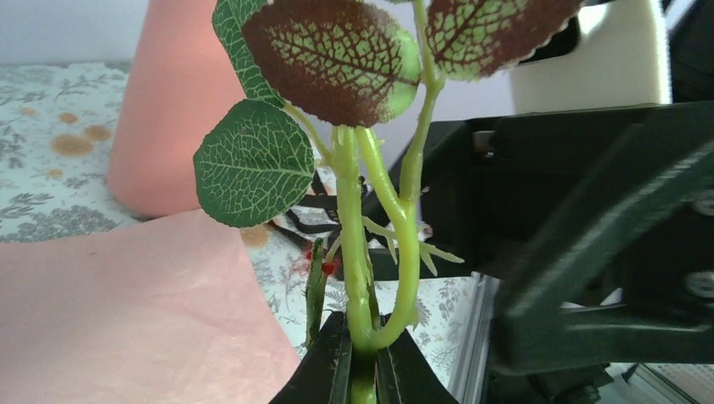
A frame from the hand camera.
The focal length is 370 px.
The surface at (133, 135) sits 35.8 centimeters from the camera.
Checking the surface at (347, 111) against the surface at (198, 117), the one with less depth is the surface at (347, 111).
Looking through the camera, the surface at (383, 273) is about 12.8 centimeters away.
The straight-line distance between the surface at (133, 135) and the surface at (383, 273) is 33.9 centimeters.
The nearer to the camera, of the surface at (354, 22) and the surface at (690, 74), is the surface at (354, 22).
